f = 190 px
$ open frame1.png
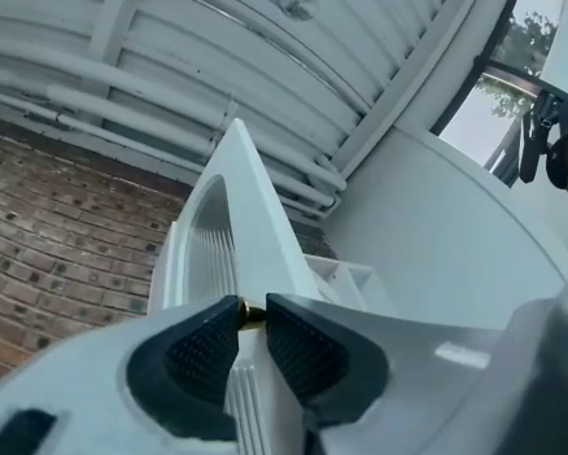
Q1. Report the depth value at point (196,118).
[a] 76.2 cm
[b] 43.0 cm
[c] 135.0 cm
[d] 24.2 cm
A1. a

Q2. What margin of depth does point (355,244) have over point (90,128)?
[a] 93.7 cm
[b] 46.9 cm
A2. a

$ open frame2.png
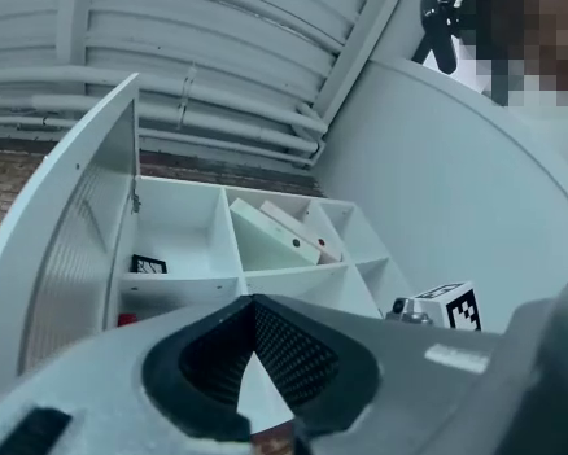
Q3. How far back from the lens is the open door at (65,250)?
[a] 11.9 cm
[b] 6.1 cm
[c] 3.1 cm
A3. a

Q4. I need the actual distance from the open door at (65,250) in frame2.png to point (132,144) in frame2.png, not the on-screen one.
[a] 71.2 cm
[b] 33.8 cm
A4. b

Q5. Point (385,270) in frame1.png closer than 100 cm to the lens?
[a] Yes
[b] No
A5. b

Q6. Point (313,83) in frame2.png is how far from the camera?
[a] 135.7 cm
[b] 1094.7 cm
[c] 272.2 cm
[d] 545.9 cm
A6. a

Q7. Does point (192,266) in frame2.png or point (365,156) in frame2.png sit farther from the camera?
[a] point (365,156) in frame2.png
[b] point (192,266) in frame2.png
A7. a

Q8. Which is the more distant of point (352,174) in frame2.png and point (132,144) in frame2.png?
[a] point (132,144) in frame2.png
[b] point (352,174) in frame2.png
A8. b

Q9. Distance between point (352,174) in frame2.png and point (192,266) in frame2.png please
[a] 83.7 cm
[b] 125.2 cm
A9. b

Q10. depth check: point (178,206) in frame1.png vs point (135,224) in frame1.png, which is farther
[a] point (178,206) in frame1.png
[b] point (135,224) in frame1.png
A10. a

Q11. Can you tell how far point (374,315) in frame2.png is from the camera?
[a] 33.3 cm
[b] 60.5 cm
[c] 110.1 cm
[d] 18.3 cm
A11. b

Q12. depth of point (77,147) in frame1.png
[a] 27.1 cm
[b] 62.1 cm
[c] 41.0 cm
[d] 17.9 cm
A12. b

